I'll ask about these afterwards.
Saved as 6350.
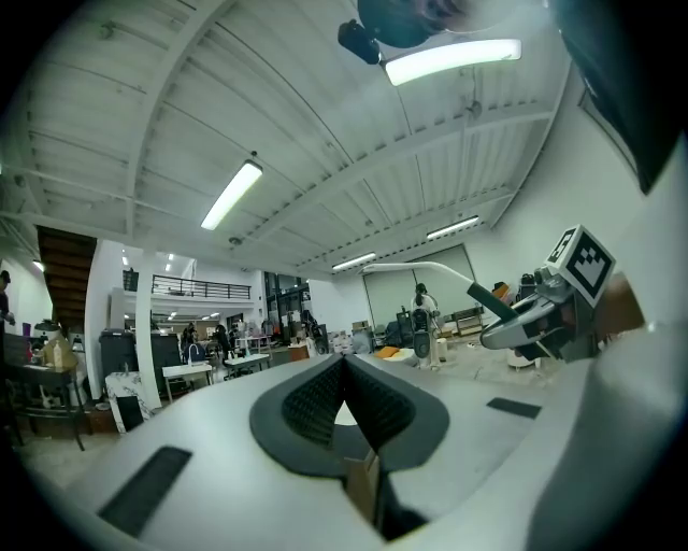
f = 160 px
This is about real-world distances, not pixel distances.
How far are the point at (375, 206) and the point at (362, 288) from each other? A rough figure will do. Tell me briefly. 3.1 m
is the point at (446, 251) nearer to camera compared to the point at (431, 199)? No
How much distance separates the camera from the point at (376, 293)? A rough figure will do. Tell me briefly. 5.2 m.
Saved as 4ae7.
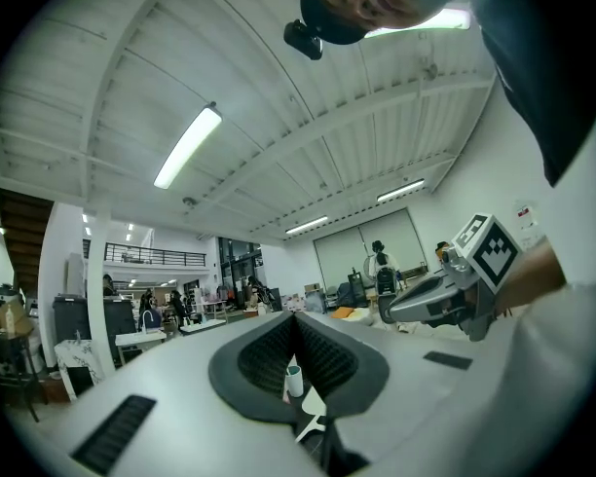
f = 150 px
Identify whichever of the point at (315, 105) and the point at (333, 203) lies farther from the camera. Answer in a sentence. It's the point at (333, 203).
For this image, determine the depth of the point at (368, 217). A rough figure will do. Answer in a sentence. Its depth is about 4.6 m.
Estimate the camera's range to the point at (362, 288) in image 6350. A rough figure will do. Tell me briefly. Looks like 5.2 m.
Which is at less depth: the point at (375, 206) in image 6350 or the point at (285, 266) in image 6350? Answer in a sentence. It looks like the point at (375, 206) in image 6350 is nearer.
